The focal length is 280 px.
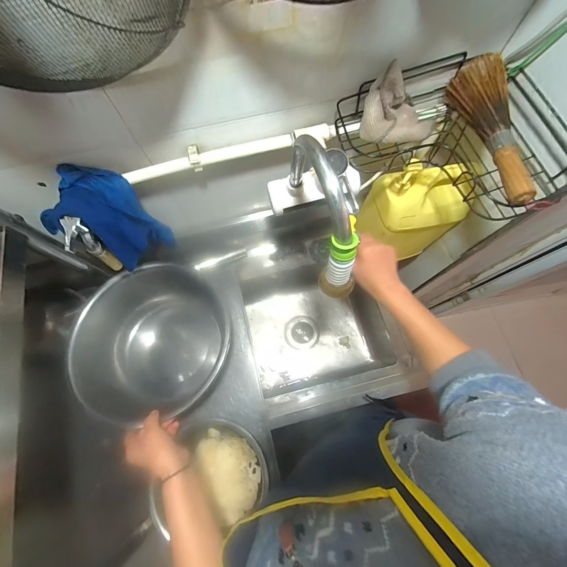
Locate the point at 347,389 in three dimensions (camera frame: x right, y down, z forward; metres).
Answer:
(0.153, 0.253, 0.663)

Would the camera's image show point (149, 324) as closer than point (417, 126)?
No

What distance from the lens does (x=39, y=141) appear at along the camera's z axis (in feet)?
1.331

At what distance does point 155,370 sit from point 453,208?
75.9 cm

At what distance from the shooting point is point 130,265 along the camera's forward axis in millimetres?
544

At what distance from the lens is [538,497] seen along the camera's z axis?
0.161 m

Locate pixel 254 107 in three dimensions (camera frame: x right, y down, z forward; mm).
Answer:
(-45, -281, 444)

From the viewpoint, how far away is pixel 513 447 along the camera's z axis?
0.622ft

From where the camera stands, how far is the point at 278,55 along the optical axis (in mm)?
374

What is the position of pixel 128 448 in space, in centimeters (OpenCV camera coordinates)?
(-25.0, 26.6, 45.0)

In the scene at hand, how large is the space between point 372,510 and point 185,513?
0.957 feet

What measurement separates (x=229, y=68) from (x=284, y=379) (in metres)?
0.766

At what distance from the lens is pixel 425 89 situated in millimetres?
511

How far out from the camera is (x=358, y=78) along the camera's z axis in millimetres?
431

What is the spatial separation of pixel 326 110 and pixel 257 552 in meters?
0.613

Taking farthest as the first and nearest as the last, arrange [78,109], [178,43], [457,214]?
[457,214]
[78,109]
[178,43]

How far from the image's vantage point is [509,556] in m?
0.158

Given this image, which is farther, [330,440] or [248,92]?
[330,440]

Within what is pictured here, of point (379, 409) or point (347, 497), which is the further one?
point (379, 409)

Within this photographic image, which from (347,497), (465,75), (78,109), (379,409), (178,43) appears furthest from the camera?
(379,409)

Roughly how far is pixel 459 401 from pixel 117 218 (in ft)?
1.873

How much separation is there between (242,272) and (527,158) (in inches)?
25.35

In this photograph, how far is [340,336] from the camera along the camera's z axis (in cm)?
90.0
